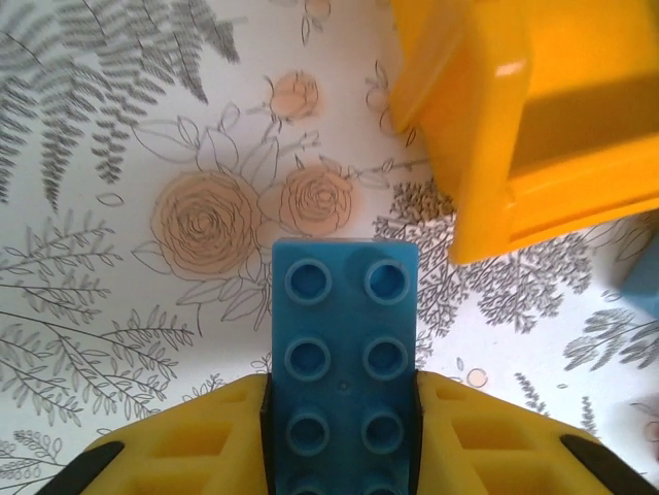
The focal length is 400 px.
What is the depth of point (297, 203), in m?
0.15
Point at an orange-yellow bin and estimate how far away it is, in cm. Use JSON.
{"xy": [531, 129], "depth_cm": 15.2}
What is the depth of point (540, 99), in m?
0.15
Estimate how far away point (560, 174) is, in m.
0.11
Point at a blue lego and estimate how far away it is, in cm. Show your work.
Position in the image: (344, 296)
Endpoints: (272, 367), (413, 368)
Span in pixels = sqrt((413 - 272)**2 + (368 - 367)**2) = 141 px
True span ~ 3.1 cm
Depth = focal length * true span / span in pixels = 400 * 3.1 / 141 = 8.8 cm
